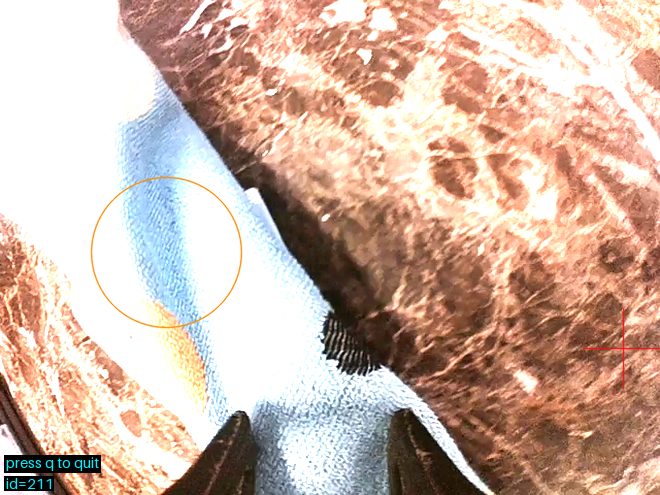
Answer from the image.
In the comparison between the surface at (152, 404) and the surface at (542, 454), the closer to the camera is the surface at (542, 454).
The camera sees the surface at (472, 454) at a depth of 0.091 m.
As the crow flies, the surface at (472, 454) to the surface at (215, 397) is 0.082 m.
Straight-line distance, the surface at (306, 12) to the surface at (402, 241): 0.092 m.
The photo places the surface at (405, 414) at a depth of 0.087 m.
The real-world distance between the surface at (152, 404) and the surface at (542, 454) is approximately 0.155 m.
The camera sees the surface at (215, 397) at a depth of 0.094 m.
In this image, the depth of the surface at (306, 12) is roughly 0.113 m.
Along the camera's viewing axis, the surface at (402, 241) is 0.101 m out.
